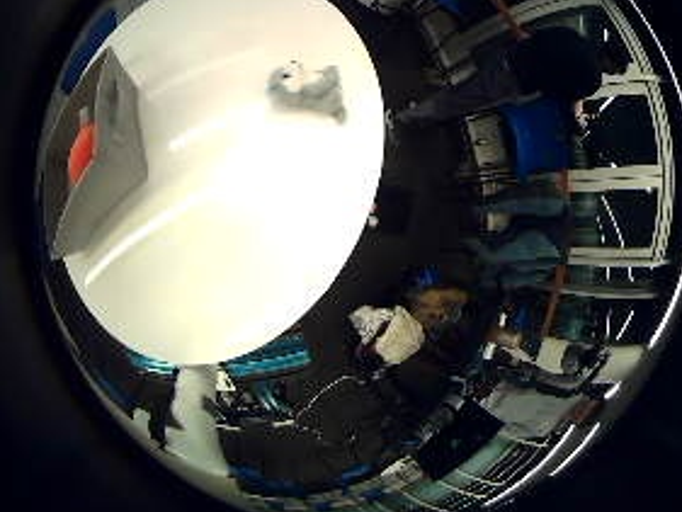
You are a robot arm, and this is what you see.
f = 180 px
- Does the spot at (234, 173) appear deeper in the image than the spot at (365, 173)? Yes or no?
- No
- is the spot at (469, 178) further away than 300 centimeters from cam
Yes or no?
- No
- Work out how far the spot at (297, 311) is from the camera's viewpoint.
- It's 37.4 centimeters away.
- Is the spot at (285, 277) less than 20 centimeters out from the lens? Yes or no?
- No
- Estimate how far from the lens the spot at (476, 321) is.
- Around 74.7 centimeters.
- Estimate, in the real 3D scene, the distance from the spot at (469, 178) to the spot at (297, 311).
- Roughly 193.9 centimeters in a straight line.
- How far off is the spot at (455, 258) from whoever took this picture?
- The depth is 168.0 centimeters.
